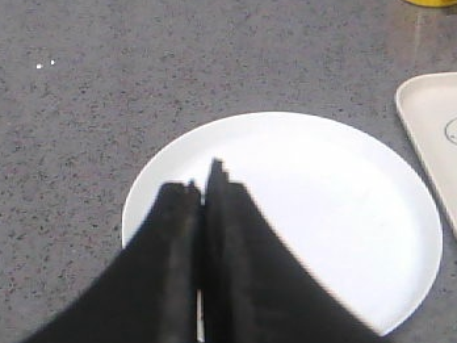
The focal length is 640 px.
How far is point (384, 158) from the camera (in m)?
0.42
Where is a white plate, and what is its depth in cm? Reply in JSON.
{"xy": [343, 201], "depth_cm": 41.5}
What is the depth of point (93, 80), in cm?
54.3
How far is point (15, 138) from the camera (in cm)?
48.9
